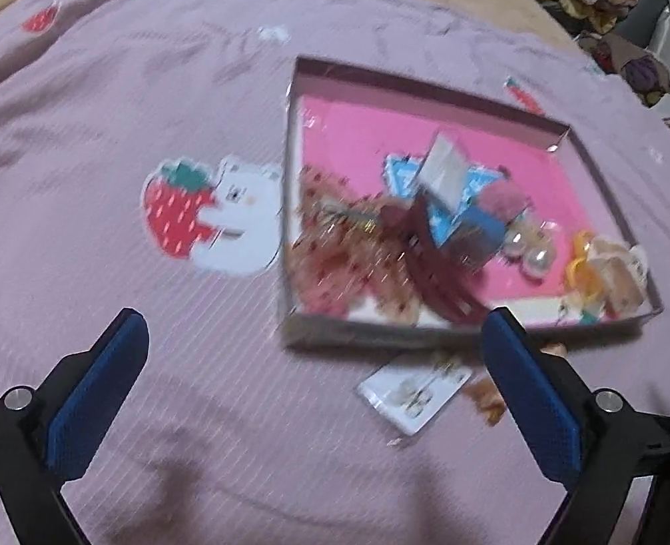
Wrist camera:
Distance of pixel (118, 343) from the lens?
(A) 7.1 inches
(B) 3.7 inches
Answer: B
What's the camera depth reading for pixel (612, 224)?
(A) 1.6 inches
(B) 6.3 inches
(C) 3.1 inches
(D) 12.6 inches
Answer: D
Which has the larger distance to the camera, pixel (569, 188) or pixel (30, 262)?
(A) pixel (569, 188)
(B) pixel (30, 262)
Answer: A
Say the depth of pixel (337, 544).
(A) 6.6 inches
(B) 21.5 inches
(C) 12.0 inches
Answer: A
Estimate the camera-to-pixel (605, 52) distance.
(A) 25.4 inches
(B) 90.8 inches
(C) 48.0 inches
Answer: C
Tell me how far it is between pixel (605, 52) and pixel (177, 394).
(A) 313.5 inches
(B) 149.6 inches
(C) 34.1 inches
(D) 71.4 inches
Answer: D
